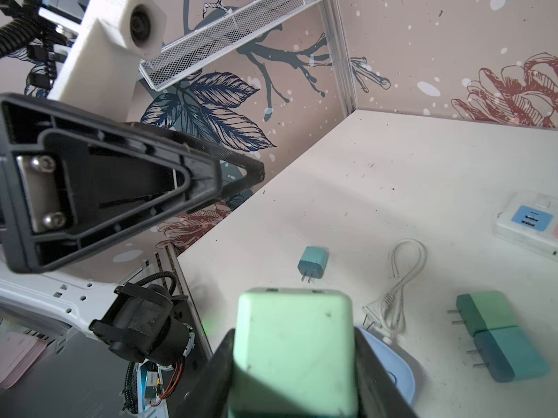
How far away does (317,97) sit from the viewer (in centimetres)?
77.3

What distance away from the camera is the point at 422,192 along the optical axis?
442mm

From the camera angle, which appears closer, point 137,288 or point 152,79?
point 137,288

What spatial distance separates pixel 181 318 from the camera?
0.479 meters

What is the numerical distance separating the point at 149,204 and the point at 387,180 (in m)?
0.500

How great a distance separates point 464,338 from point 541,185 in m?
0.284

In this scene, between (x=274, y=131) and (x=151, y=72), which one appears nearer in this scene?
(x=151, y=72)

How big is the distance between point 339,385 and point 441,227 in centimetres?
40.0

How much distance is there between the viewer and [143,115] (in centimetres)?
56.1

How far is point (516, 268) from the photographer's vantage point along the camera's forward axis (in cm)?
29.6

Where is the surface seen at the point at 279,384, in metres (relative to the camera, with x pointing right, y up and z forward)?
(0.000, -0.050, 0.072)

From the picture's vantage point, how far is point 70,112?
0.310ft

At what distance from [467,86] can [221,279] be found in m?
0.698

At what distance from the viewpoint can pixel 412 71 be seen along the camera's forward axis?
60.2cm

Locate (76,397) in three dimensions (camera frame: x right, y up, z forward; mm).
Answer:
(-369, -323, 459)

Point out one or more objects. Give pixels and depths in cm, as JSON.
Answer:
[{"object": "mint-green square plastic plug", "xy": [291, 318], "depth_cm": 7.6}]

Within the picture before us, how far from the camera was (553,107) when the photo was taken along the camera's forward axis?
1.381ft

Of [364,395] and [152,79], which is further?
[152,79]
